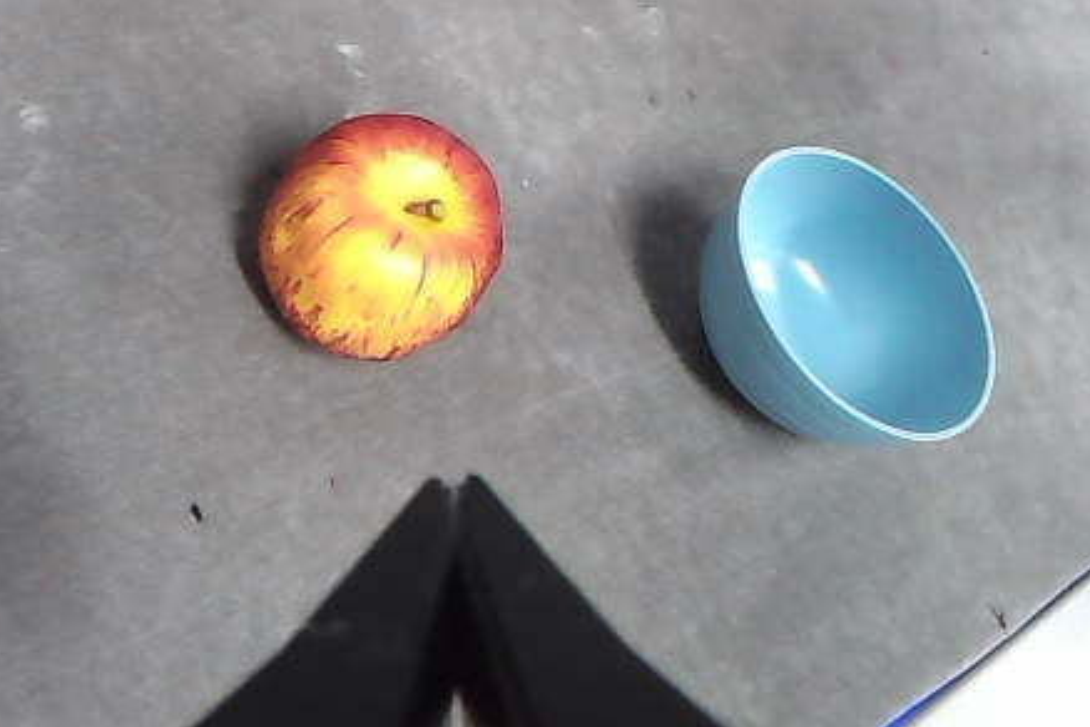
The real width of the apple is roughly 70 millimetres.
The real width of the bowl is roughly 114 millimetres.
The distance between the lens and the apple is 330 millimetres.
In camera coordinates, the bowl has a depth of 478 millimetres.
